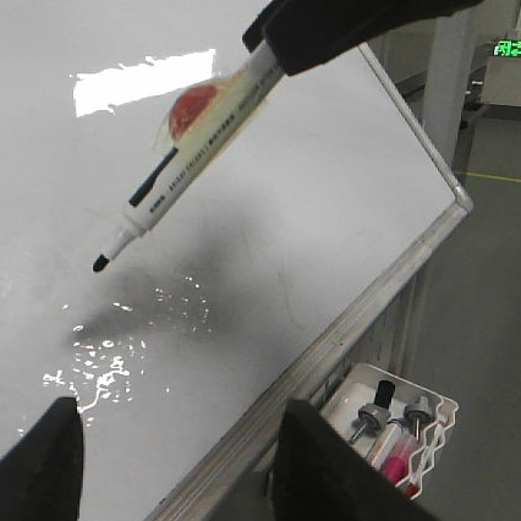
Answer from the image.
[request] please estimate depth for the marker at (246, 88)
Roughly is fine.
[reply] 23 cm
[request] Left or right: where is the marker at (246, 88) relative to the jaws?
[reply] right
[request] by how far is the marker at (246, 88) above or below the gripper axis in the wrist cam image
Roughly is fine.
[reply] up 6 cm
